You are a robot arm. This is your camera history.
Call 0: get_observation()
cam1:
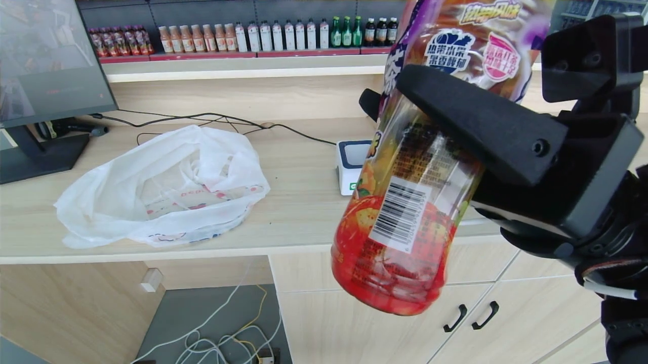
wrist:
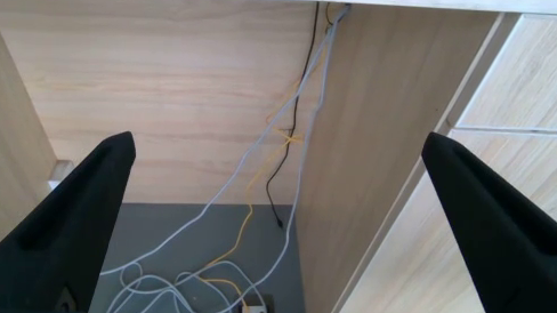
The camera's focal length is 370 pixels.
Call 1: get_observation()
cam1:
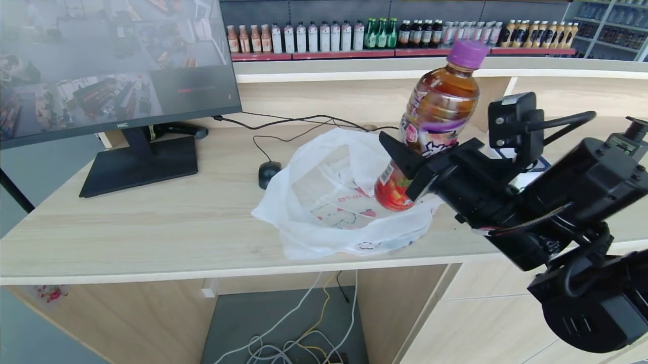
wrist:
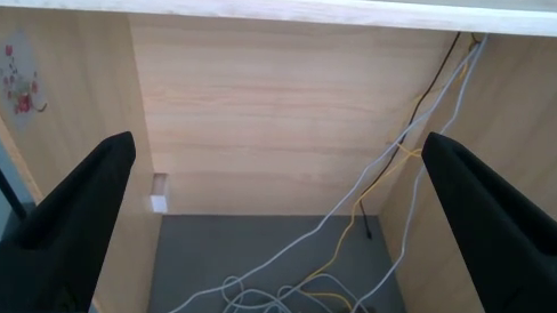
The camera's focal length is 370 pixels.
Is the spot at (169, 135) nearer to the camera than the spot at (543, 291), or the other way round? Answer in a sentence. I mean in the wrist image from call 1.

Comparing the spot at (543, 291) with the spot at (169, 135), the nearer to the camera is the spot at (543, 291).

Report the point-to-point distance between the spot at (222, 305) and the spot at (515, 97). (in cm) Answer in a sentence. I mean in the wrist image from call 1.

Measured point to point, the spot at (222, 305) and the spot at (515, 97) are 83cm apart.

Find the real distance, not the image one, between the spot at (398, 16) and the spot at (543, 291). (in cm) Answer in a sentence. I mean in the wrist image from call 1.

The vector from the spot at (398, 16) to the spot at (543, 291) has a length of 22cm.

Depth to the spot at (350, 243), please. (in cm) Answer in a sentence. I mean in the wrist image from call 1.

Relative to the camera, the spot at (350, 243) sits at a depth of 120cm.

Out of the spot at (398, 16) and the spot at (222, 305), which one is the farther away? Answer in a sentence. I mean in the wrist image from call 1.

Of the two, the spot at (398, 16) and the spot at (222, 305), the farther is the spot at (222, 305).

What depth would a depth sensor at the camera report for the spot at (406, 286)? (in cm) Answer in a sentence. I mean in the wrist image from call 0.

From where the picture was taken, the spot at (406, 286) is about 69cm away.

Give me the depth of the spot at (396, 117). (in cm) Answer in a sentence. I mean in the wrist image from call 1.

The camera is separated from the spot at (396, 117) by 99cm.

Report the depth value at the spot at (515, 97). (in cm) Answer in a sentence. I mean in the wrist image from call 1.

The spot at (515, 97) sits 74cm from the camera.

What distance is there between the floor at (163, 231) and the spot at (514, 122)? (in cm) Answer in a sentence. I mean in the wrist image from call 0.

The floor at (163, 231) and the spot at (514, 122) are 99cm apart.

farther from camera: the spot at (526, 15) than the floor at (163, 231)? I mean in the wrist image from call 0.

No.

